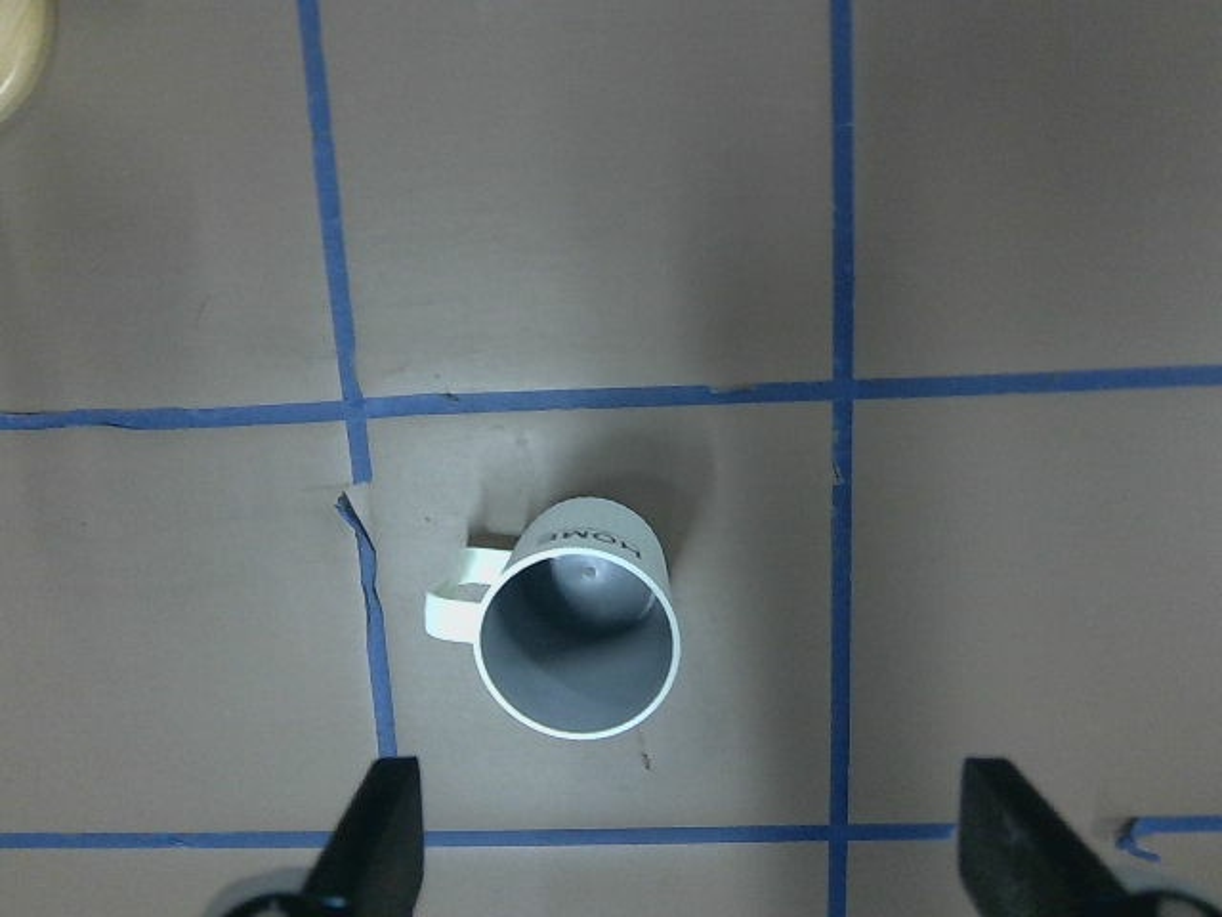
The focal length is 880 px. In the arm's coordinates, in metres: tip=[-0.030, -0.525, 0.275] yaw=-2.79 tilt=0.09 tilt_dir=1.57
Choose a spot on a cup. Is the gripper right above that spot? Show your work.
Cup: at (566, 619)
Going straight down, the gripper lands at: (659, 468)
Gap right in the picture ≈ -0.048 m
Gap up in the picture ≈ -0.077 m
Picture right, in the arm's axes = (cos(yaw), sin(yaw)) = (cos(-2.79), sin(-2.79)) = (-0.939, -0.344)
Picture up, in the arm's axes = (-sin(yaw), cos(yaw)) = (0.344, -0.939)
Move = gap right * picture right + gap up * picture up = -0.048 * (-0.939, -0.344) + (-0.077) * (0.344, -0.939) = (0.019, 0.089) m
Goal = tip + move = (-0.030, -0.525) + (0.019, 0.089) = (-0.011, -0.436) m
Distance to move = sqrt(0.019^2 + 0.089^2) = 0.091 m
Lined up (within 0.02 m)? 0.091 >= 0.02, so no
